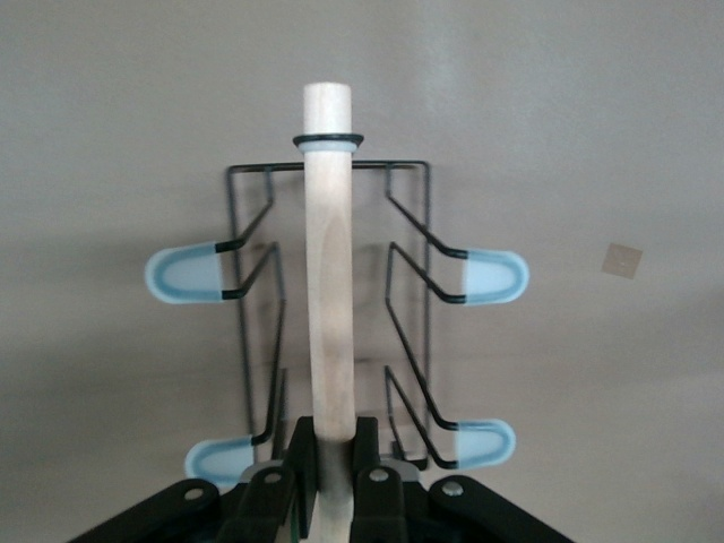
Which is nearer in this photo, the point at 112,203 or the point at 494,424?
the point at 494,424

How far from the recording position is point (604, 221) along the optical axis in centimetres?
32.7

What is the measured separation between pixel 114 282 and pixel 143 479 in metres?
0.156

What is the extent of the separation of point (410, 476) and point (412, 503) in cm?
2.3

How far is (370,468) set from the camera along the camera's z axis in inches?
4.80

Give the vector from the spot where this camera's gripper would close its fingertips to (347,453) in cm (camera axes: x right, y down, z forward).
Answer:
(0.5, -0.8, -2.9)

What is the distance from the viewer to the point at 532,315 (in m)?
0.338

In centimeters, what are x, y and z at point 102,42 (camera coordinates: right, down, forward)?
(-16.2, -14.4, 26.8)

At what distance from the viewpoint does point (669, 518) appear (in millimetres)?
398

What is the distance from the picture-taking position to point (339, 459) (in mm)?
134

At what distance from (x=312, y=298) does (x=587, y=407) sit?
1.076ft

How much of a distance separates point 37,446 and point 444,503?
346 mm

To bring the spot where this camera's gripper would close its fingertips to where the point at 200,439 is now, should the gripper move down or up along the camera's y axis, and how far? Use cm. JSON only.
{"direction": "down", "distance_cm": 6.2}

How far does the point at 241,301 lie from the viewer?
1.028 ft

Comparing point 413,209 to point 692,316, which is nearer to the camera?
point 413,209

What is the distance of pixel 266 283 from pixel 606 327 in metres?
0.268

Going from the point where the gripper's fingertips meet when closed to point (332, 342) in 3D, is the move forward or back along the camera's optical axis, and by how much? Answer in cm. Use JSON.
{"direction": "back", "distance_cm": 4.0}

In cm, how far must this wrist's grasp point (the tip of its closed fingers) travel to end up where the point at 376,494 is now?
5.8

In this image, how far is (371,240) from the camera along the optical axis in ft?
1.022

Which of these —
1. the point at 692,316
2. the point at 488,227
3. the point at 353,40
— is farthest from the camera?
the point at 692,316

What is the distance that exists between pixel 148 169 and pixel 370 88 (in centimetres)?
15.6

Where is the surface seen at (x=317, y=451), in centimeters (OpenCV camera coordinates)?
(-1.5, 5.5, 13.7)

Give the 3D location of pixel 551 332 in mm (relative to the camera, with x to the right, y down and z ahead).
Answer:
(146, 44, 343)

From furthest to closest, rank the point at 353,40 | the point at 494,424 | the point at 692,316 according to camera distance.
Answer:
1. the point at 692,316
2. the point at 353,40
3. the point at 494,424

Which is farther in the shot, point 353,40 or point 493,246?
point 493,246

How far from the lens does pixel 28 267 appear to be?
29.3 cm

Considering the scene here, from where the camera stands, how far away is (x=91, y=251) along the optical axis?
29.4 centimetres
